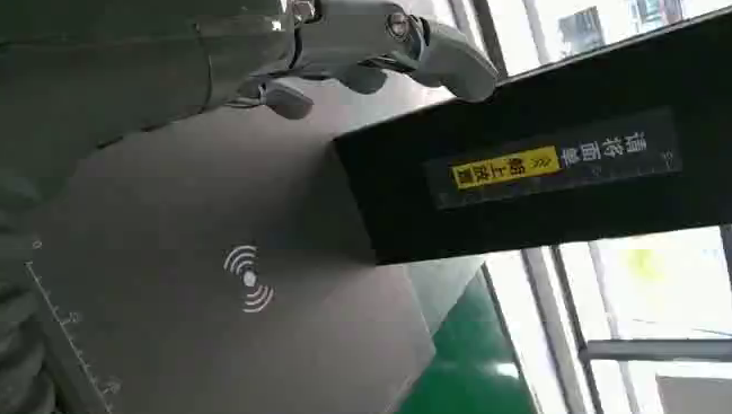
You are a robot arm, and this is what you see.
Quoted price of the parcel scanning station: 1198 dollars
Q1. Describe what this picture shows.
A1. A grey robotic hand reaches over a flat grey surface with a ruler scale and a signal symbol, beside a black upright panel bearing Chinese text, with a green floor and bright windows beyond.

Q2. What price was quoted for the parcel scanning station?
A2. The quoted price was 1198 dollars.

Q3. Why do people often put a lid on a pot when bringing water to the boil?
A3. A lid traps heat and steam, so the water boils faster.

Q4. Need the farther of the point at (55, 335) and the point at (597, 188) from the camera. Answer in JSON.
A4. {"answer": "point at (597, 188)"}

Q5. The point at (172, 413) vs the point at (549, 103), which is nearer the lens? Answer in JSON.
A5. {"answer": "point at (172, 413)"}

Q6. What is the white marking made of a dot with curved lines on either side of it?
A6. It is a wireless-style signal symbol printed on the grey surface.

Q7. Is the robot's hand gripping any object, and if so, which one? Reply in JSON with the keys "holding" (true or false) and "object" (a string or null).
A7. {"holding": false, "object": null}

